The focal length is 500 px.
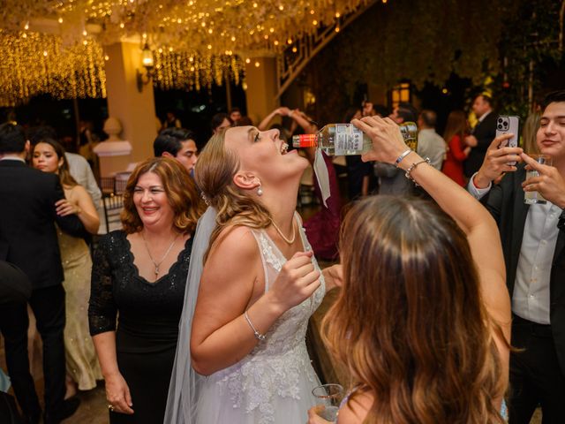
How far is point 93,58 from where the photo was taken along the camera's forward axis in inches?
365

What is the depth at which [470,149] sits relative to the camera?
560 centimetres

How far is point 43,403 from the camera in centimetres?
314

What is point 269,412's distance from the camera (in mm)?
1580

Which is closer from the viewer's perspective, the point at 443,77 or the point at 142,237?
the point at 142,237

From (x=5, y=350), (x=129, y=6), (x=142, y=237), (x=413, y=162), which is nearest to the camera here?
(x=413, y=162)

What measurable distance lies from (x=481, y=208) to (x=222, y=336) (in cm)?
73

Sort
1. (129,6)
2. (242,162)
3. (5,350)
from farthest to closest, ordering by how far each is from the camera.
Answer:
(129,6)
(5,350)
(242,162)

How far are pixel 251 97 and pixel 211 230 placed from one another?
379 inches

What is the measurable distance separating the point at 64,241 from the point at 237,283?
6.75 feet

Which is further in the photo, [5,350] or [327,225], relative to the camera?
[327,225]

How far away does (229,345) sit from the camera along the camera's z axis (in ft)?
4.42

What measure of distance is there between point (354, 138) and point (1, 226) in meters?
2.13

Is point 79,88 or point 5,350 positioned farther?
point 79,88

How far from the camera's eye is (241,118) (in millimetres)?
4789

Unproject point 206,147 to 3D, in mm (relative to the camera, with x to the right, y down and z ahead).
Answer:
(-252, -214, 1657)

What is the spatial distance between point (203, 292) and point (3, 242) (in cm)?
184

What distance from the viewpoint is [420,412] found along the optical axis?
31.0 inches

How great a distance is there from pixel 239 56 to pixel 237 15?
129 inches

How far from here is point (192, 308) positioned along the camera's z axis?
1.72m

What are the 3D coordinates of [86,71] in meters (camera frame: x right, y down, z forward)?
(-3.81, -2.73, 9.74)

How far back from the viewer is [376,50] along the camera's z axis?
9.70 meters

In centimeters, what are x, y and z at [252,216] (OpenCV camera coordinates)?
(-9, 1, 155)
